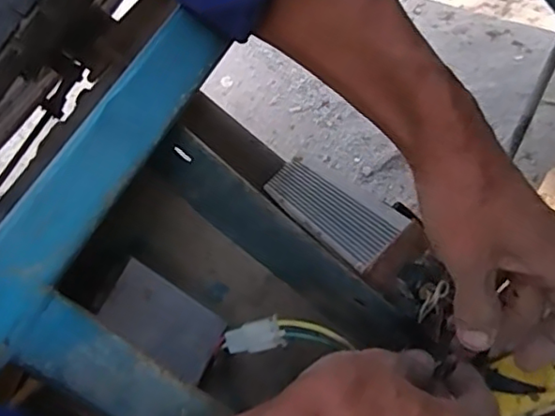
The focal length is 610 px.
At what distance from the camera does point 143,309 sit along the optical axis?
1.292 ft

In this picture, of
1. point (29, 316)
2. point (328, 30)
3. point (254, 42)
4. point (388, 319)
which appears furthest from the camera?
point (254, 42)

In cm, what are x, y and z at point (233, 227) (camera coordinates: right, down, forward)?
(-3.3, 1.4, 45.0)

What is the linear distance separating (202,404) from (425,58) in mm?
221

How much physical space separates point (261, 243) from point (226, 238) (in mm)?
31

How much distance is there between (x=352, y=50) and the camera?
33.8 cm

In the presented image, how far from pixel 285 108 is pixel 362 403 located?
1318mm

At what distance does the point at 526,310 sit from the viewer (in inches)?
15.50

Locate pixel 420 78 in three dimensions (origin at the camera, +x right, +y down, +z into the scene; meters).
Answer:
(0.076, -0.070, 0.333)

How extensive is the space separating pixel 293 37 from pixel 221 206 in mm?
138

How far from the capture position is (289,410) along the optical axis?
28.5 cm

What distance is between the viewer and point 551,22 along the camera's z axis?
1.590 metres

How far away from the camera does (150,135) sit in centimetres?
32.2

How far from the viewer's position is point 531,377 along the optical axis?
15.92 inches

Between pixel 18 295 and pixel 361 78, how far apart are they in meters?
0.215

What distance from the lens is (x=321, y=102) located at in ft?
5.106

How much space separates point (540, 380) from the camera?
0.401 metres

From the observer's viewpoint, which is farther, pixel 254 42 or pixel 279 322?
pixel 254 42

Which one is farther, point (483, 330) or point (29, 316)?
point (483, 330)

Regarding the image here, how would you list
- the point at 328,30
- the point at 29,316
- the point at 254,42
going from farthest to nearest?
1. the point at 254,42
2. the point at 328,30
3. the point at 29,316

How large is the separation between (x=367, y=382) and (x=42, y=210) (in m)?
0.182

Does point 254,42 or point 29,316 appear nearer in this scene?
point 29,316

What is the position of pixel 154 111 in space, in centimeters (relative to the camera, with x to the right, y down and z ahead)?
(-6.7, -5.2, 32.4)
